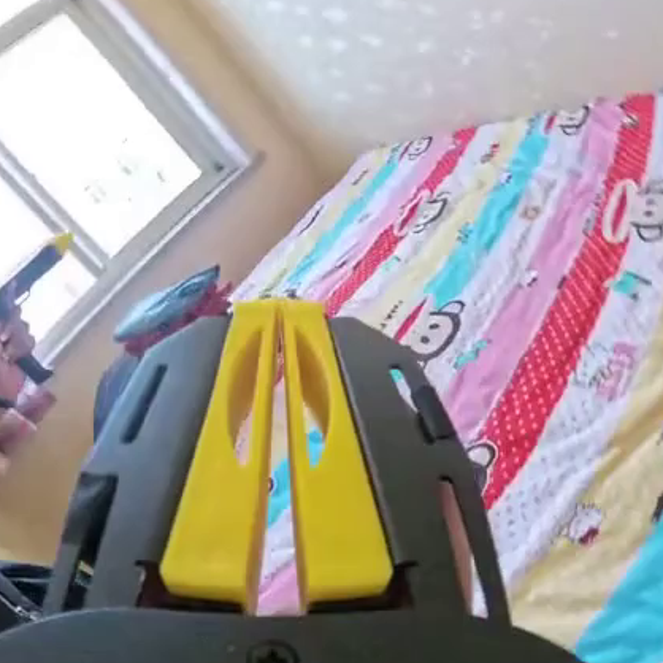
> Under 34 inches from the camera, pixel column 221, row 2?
no
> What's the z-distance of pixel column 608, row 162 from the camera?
70.9 centimetres
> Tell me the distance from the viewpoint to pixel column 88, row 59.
154.7 centimetres
